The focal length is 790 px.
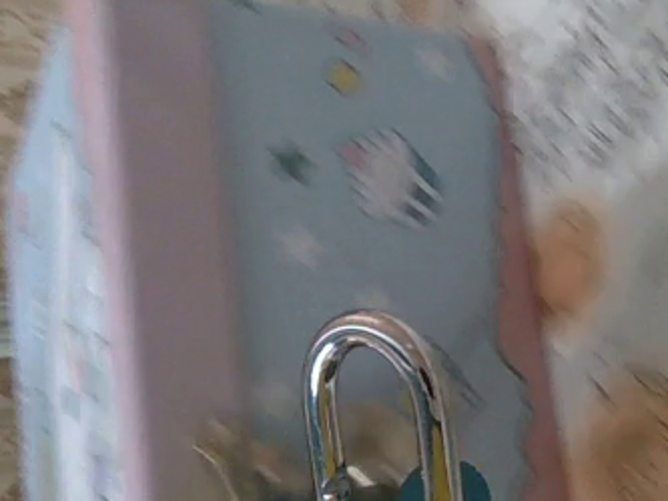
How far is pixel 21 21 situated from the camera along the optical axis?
0.46 metres

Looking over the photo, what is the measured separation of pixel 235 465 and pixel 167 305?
0.02 metres

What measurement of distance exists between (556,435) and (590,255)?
33 millimetres

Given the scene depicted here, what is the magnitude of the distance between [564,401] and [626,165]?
43 millimetres

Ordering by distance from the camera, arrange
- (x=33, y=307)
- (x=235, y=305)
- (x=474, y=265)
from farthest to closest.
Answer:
1. (x=33, y=307)
2. (x=474, y=265)
3. (x=235, y=305)

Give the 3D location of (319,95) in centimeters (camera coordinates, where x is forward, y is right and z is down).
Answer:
(13.4, -0.2, -2.5)

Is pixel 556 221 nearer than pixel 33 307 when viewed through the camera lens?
Yes

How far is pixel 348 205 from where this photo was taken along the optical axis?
0.427ft

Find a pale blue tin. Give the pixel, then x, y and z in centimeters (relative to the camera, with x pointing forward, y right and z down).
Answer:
(193, 255), at (11.6, -2.0, 0.1)

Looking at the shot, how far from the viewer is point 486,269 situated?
14.0 centimetres

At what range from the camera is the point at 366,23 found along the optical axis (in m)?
0.14

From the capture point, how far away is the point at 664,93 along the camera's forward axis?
0.12 metres

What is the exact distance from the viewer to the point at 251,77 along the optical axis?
130 mm

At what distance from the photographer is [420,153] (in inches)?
5.52

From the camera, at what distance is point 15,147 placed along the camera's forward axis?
22.33 inches

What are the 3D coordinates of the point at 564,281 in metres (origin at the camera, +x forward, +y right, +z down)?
(0.137, 0.041, 0.005)

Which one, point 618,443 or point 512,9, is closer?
point 618,443

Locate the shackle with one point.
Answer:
(372, 355)

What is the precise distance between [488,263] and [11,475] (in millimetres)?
749
